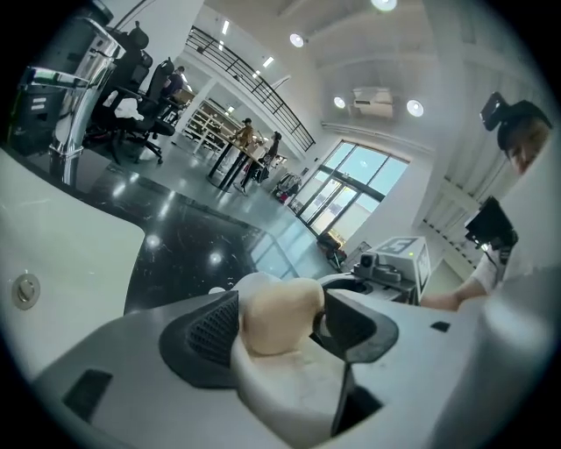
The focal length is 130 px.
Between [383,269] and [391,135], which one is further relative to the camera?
[391,135]

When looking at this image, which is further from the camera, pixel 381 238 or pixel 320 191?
pixel 320 191

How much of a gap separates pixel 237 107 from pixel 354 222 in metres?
6.244

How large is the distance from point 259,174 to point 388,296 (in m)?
3.001

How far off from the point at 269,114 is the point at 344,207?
4463 mm

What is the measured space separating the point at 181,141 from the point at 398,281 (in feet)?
13.776

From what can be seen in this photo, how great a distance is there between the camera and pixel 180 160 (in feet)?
5.737

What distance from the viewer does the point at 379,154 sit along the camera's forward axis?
392.7cm

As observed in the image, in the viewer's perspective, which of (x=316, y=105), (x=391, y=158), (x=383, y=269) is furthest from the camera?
(x=316, y=105)

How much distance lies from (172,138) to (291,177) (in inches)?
178.50

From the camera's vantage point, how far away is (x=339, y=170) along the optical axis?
494.4 cm

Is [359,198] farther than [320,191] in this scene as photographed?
No

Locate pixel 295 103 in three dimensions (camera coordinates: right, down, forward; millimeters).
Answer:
(606, -5052, 4315)

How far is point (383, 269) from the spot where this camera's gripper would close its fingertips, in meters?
0.160

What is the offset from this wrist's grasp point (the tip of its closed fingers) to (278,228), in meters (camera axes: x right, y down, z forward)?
(-0.068, 0.002, 2.668)

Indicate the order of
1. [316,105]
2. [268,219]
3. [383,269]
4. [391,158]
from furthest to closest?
[316,105]
[391,158]
[268,219]
[383,269]

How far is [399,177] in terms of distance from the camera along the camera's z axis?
11.021 ft

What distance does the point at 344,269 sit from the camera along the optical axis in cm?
353.8

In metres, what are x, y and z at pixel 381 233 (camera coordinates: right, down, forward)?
(2.830, 0.222, 3.206)

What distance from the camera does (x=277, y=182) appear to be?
5938mm

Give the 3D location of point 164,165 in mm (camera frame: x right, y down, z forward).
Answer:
(-1519, -789, 1301)

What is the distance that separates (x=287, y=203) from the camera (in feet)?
19.945

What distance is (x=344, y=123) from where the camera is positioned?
450.3cm

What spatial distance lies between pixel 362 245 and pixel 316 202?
2.636 metres

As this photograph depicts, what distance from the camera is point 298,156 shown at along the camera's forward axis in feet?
19.096

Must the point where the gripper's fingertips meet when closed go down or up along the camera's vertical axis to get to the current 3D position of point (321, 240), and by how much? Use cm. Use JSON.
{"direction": "down", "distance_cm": 44.0}

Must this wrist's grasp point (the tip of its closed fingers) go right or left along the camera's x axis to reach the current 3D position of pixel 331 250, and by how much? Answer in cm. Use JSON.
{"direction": "right", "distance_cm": 155.4}
